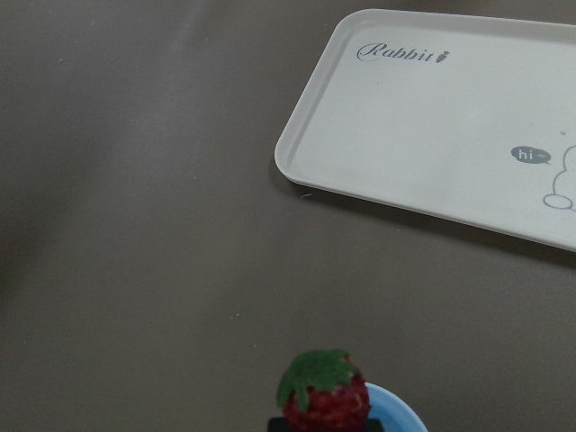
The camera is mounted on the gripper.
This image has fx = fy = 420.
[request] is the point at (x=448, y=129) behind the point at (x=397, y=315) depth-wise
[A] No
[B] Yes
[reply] [B]
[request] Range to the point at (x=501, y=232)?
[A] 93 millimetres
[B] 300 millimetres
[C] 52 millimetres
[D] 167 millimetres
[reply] [B]
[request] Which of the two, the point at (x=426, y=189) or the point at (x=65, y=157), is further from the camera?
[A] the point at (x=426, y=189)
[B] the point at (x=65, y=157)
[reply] [B]
